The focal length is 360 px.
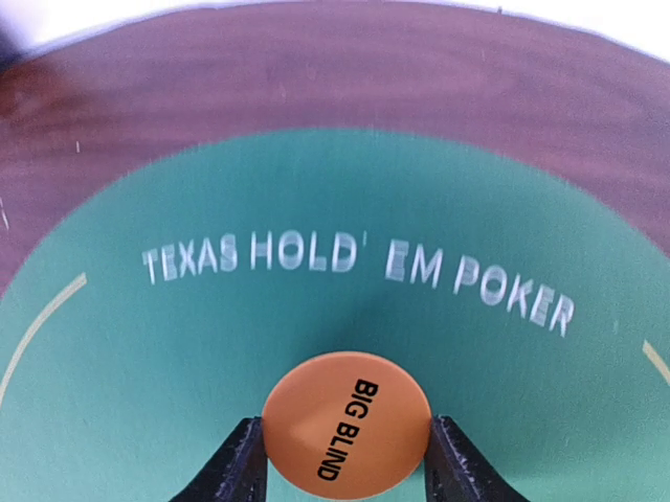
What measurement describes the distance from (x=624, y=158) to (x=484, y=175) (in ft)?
0.244

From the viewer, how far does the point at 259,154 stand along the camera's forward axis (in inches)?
5.34

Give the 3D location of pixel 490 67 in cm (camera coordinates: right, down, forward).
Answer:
(6.8, -8.2, 13.6)

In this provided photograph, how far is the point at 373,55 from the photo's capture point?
0.469ft

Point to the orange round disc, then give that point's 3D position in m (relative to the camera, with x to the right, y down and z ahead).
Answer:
(345, 430), at (0.002, 0.050, 0.089)

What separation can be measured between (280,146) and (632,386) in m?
0.170

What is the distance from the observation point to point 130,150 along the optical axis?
14.8 cm

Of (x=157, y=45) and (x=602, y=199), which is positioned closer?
(x=602, y=199)

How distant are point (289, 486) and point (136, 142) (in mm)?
164

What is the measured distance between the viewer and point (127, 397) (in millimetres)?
119

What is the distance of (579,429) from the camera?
0.320 feet

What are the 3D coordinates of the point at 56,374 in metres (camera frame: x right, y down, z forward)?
(-0.137, 0.061, 0.125)

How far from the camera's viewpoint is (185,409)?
0.380 ft

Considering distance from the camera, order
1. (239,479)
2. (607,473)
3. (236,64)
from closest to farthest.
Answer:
(239,479), (607,473), (236,64)

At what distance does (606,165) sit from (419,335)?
0.109m

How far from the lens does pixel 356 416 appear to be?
8.9 centimetres

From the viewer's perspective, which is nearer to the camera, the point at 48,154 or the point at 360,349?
the point at 360,349

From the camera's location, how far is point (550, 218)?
11.6cm
